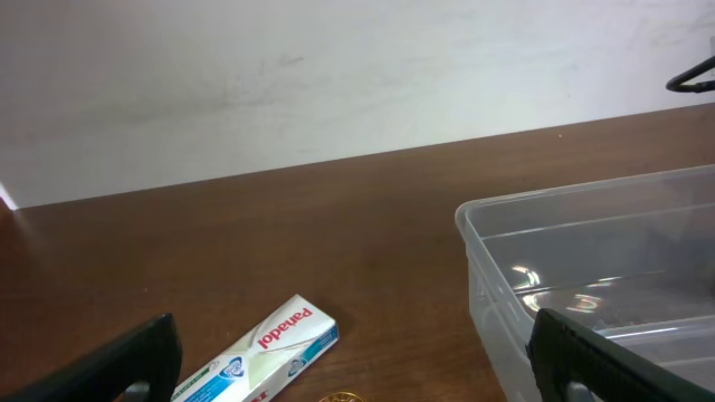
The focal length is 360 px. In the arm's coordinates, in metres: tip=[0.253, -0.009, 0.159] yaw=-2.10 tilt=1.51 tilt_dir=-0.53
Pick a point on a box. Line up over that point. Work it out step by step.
Box: at (264, 361)
Going straight down, the gripper lands: below the image
Error right in the image ~ -0.084 m
Error up in the image ~ 0.100 m
Image right, in the arm's axes = (cos(yaw), sin(yaw)) = (cos(-2.10), sin(-2.10)) = (-0.505, -0.863)
Image up, in the arm's axes = (-sin(yaw), cos(yaw)) = (0.863, -0.505)
Move = error right * image right + error up * image up = -0.084 * (-0.505, -0.863) + 0.100 * (0.863, -0.505) = (0.129, 0.022) m
Goal = tip + move = (0.253, -0.009) + (0.129, 0.022) = (0.382, 0.013) m
Length of the move = sqrt(0.129**2 + 0.022**2) = 0.131 m
Lined up before the move (within 0.02 m)? 0.131 >= 0.02, so no
